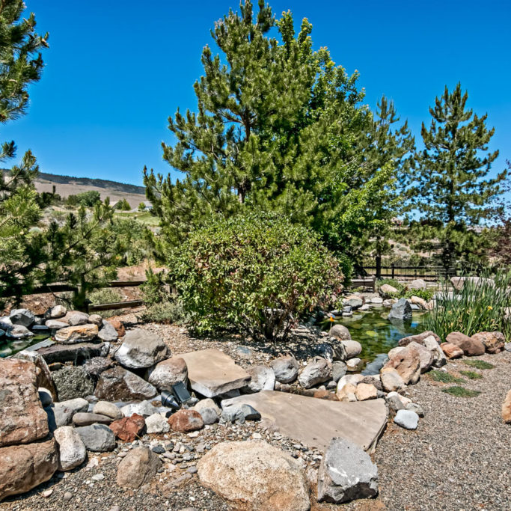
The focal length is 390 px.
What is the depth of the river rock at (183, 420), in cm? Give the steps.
Edges: (168, 420), (203, 420)
True span: about 40.7 cm
Span in the image = 203 - 168 = 35 px
Distance from the camera = focal length * true span / span in the image = 390 * 40.7 / 35 = 453.5 cm
